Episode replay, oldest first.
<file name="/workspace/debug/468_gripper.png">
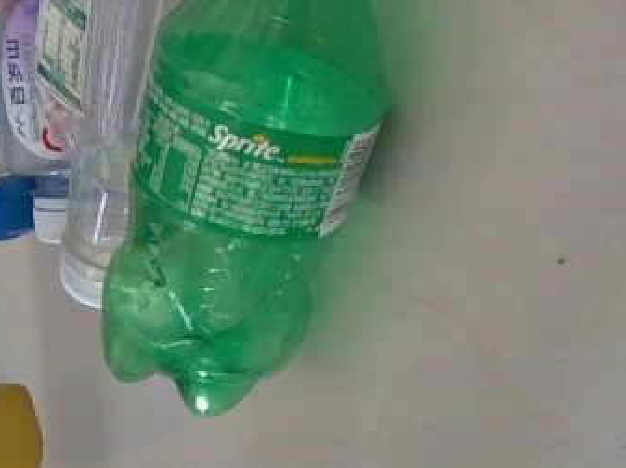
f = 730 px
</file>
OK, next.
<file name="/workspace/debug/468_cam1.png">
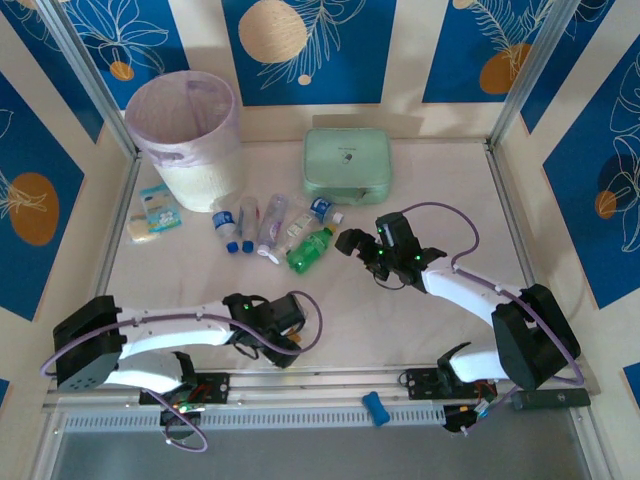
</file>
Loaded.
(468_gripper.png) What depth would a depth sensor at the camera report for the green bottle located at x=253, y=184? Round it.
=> around 17 cm
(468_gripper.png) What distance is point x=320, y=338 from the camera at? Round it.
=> around 24 cm
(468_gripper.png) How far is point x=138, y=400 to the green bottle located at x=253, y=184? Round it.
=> around 21 cm
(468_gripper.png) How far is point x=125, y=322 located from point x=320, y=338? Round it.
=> around 6 cm
